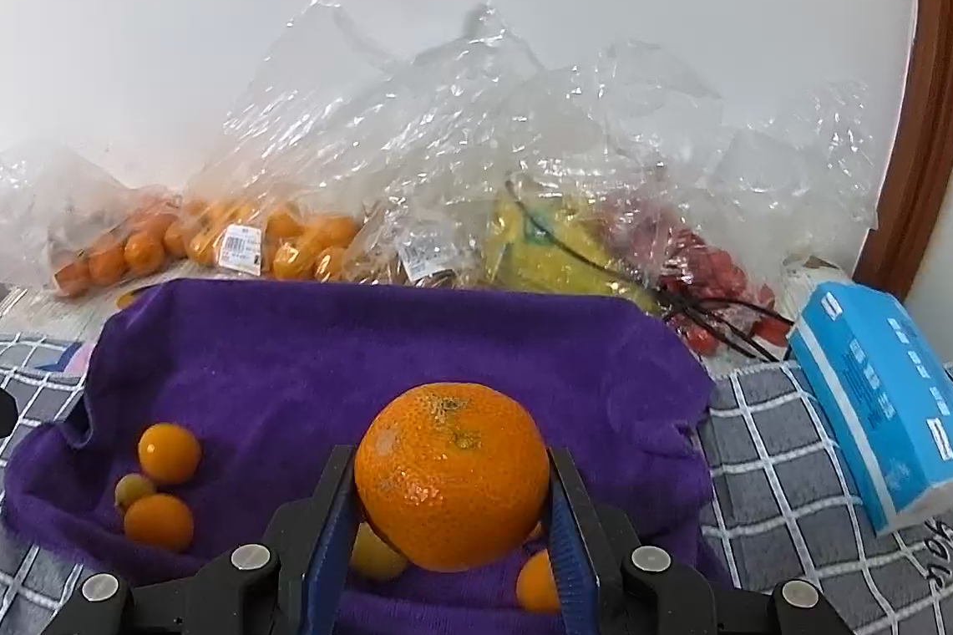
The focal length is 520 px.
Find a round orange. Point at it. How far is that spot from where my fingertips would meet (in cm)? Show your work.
Where the fingertips would meet: at (455, 472), depth ≈ 12.9 cm
Round orange: at (452, 460), depth ≈ 9.5 cm
Forward = object depth - fingertip depth = 9.5 - 12.9 = -3.4 cm
Right of the fingertips ≈ -0.1 cm
Down from the fingertips ≈ -1.2 cm
Straight-line distance = sqrt(forward^2 + right^2 + down^2) = sqrt((-3.4)^2 + (-0.1)^2 + (-1.2)^2) = 3.6 cm
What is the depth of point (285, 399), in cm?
29.7
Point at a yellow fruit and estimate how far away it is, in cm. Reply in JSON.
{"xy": [373, 558], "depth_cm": 20.2}
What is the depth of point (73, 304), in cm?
38.7
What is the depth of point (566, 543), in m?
0.088
